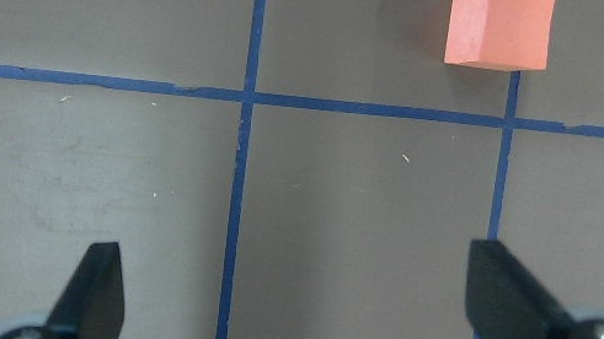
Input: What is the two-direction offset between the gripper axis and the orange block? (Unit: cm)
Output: right by 17.6 cm, then up by 4.8 cm
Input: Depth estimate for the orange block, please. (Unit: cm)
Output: 44.9 cm
